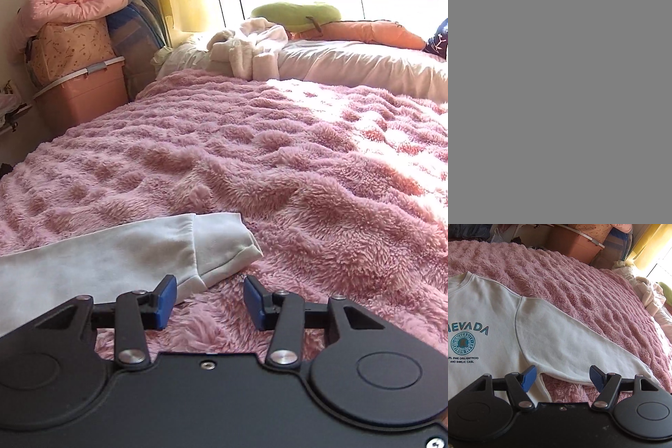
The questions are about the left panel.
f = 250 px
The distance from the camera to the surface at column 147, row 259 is 25 cm.
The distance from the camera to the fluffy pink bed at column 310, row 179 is 27 cm.
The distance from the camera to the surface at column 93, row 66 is 99 cm.
